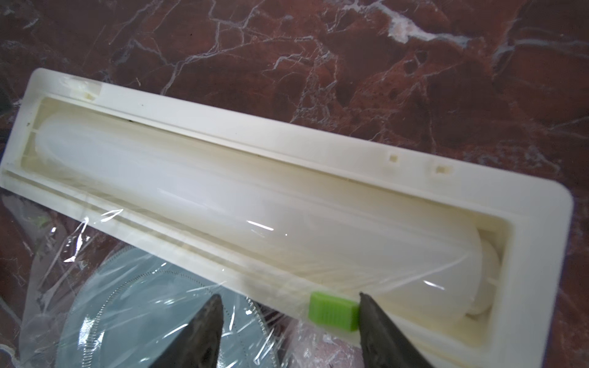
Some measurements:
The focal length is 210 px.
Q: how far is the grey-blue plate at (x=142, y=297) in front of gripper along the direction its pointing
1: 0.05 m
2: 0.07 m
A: 2
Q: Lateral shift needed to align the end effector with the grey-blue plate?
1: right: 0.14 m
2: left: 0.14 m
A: 2
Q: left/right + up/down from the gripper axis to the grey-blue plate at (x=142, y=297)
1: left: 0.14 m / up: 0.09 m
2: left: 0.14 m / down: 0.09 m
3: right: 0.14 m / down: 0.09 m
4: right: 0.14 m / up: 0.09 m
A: 2
